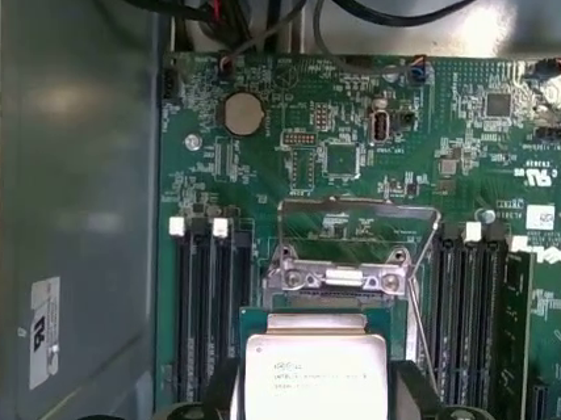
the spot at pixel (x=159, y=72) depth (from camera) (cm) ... 25
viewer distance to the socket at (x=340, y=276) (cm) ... 25
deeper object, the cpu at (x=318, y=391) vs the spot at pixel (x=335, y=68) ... spot at pixel (x=335, y=68)
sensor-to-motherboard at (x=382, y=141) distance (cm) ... 25
